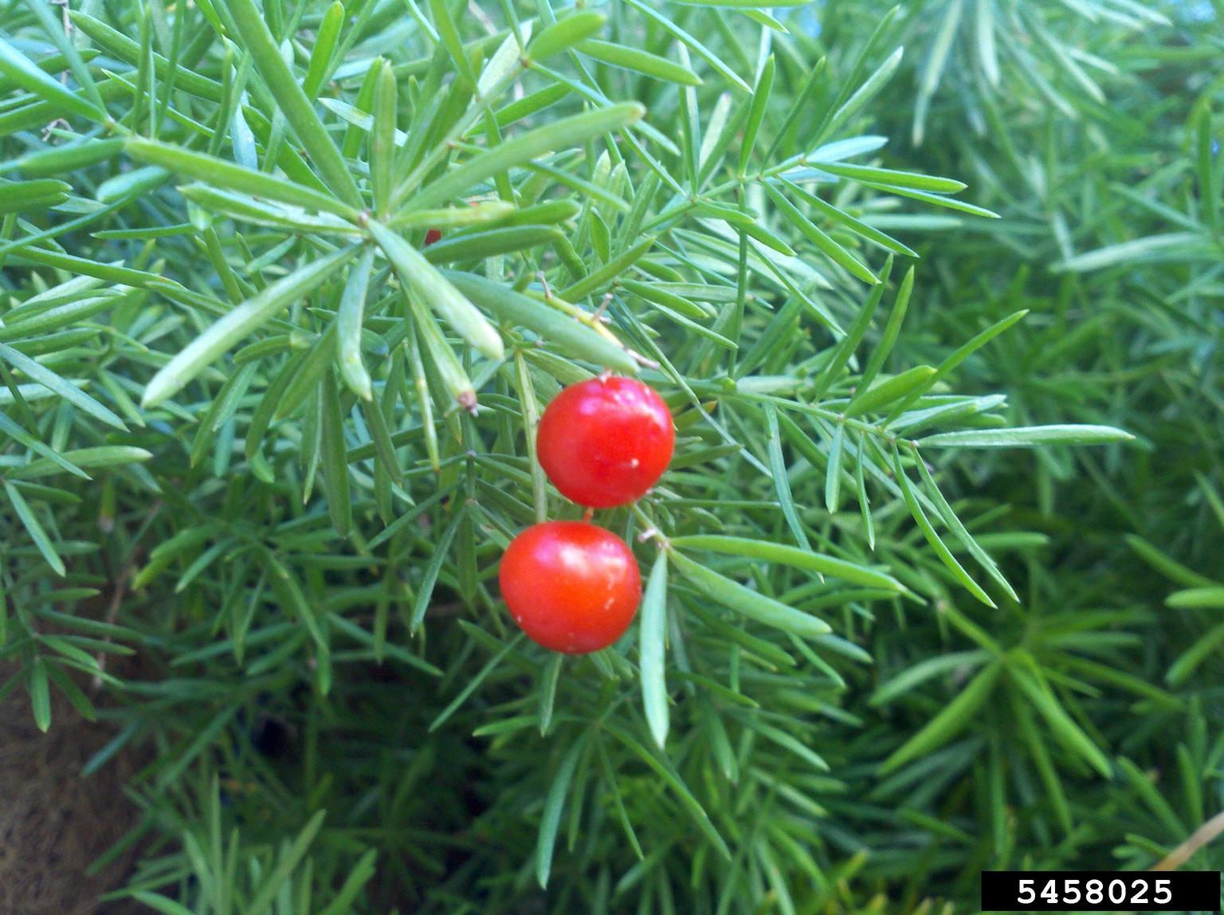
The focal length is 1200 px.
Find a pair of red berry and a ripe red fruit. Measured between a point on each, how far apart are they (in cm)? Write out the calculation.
Pair of red berry: pixel (579, 554), depth ~ 6.8 cm
Ripe red fruit: pixel (570, 586), depth ~ 6.7 cm
Gap in the image plane ~ 0.2 cm
Depth gap = 6.8 - 6.7 = 0.1 cm
Distance = sqrt(gap in the image plane**2 + depth gap**2) = sqrt(0.2**2 + 0.1**2) = 0.2 cm
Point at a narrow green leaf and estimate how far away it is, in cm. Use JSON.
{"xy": [525, 151], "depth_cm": 6.2}
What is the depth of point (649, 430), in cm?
6.8
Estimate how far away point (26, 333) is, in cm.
8.3
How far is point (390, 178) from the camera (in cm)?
6.6
